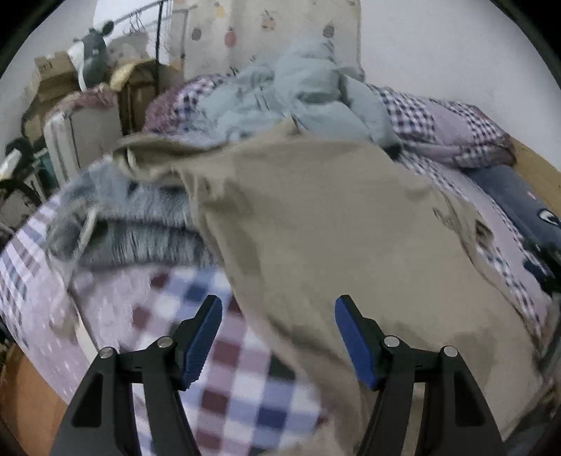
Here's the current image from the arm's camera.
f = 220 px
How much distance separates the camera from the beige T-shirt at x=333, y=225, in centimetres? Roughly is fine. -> 24 cm
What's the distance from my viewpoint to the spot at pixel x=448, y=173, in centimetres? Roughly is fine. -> 65 cm
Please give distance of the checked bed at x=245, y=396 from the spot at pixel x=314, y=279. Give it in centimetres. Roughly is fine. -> 12 cm
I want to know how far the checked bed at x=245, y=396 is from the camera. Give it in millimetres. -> 136 mm
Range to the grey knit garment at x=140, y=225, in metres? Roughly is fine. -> 0.19 m
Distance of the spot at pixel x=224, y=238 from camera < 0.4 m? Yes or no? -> yes
